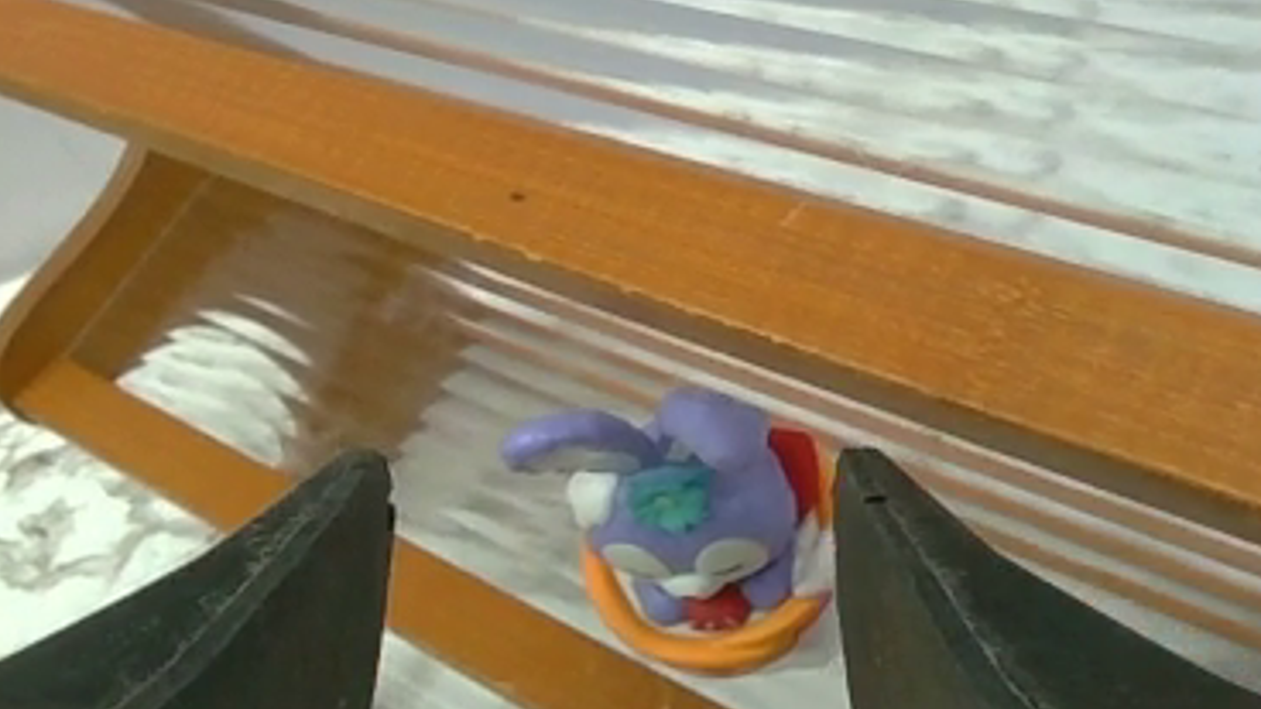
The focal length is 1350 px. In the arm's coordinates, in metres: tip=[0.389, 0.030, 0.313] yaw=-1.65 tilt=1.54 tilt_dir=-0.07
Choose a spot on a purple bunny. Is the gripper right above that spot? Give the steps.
Purple bunny: at (680, 501)
Spot straight below the gripper: (612, 487)
Gap right in the image ≈ -0.015 m (as if seen from straight overhead; perspective puts the point's pixel right of the landing spot)
Gap up in the image ≈ 0.035 m
Image right, in the arm's axes = (cos(yaw), sin(yaw)) = (cos(-1.65), sin(-1.65)) = (-0.079, -0.997)
Image up, in the arm's axes = (-sin(yaw), cos(yaw)) = (0.997, -0.079)
Move = gap right × image right + gap up × image up = -0.015 × (-0.079, -0.997) + 0.035 × (0.997, -0.079) = (0.036, 0.012) m
Goal = tip + move = (0.389, 0.030) + (0.036, 0.012) = (0.425, 0.042) m
Distance to move = √(0.036² + 0.012²) = 0.038 m
Lined up (within 0.02 m)? 0.038 ≥ 0.02, so no
